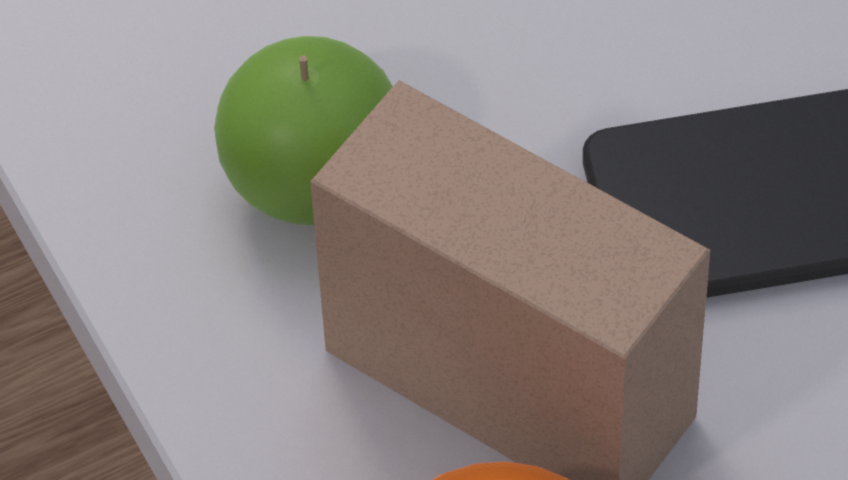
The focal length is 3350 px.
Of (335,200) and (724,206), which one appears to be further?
(724,206)

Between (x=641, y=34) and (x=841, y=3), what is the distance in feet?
0.232

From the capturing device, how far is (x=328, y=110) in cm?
107.2

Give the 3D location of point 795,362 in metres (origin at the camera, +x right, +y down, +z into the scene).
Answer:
(0.120, 0.039, 1.080)

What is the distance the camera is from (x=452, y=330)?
3.350ft

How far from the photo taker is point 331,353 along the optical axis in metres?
1.084

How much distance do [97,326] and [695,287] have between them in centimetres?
21.2

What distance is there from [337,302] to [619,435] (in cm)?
10.7

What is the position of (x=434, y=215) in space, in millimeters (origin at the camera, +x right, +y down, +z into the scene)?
(3, -7, 998)

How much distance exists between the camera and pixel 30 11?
116.8cm

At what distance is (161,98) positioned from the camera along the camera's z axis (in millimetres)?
1146

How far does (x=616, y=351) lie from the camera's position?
38.17 inches

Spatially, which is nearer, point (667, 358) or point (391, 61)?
point (667, 358)

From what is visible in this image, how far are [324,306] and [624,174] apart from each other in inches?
4.66

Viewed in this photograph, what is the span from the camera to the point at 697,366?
1040 millimetres

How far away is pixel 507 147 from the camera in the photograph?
1.011 m

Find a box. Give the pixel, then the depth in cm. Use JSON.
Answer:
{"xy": [508, 293], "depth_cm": 98.2}

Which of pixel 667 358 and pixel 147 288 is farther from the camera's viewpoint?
pixel 147 288
